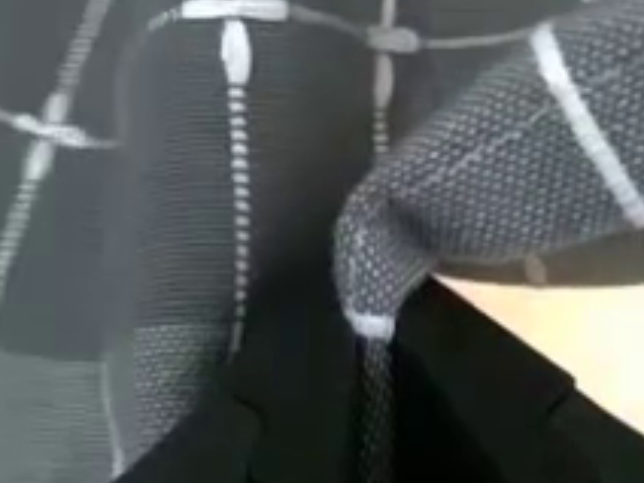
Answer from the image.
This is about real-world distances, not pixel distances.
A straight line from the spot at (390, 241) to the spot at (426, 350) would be 1.6 cm long.
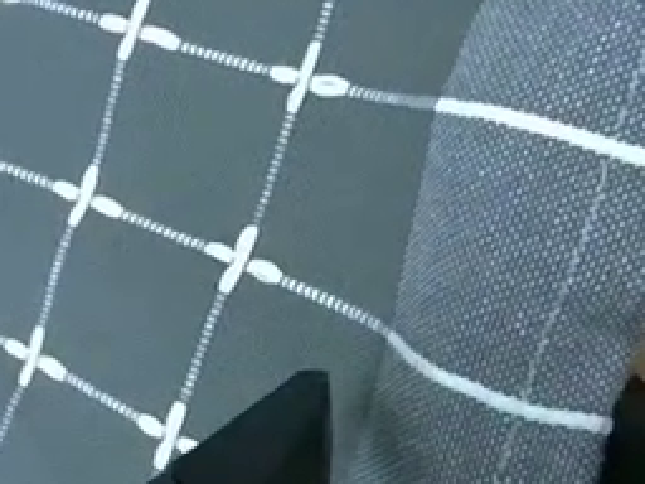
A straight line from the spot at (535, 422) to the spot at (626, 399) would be 1.1 cm long.
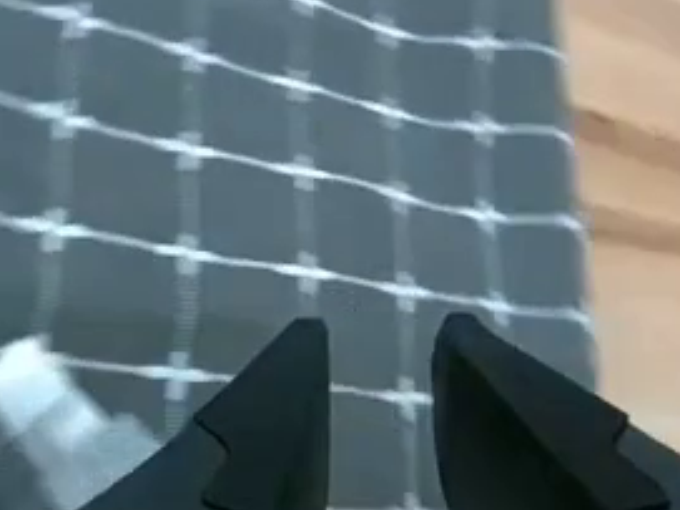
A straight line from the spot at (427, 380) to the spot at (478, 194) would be 7.2 cm long.
